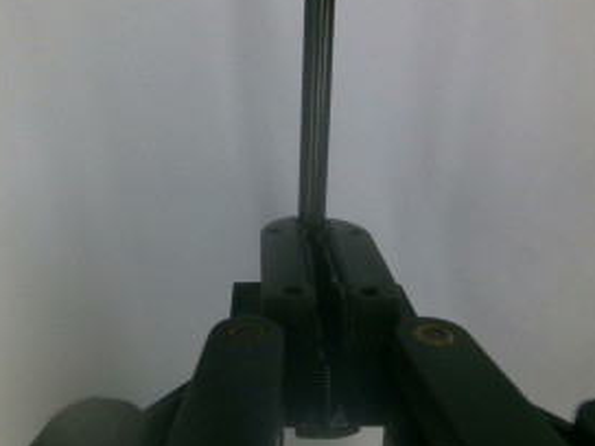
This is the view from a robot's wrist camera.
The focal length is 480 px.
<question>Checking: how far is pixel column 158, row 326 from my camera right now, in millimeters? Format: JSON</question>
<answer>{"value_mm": 169}</answer>
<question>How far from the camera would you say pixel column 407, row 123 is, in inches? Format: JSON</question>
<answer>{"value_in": 6.5}</answer>
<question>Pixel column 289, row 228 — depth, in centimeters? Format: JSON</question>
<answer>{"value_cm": 11.2}</answer>
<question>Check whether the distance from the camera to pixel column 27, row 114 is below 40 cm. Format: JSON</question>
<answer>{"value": true}</answer>
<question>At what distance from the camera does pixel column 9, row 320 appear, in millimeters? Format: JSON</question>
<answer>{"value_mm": 168}</answer>
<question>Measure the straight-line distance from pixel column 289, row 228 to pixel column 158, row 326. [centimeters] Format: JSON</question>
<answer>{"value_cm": 8.3}</answer>
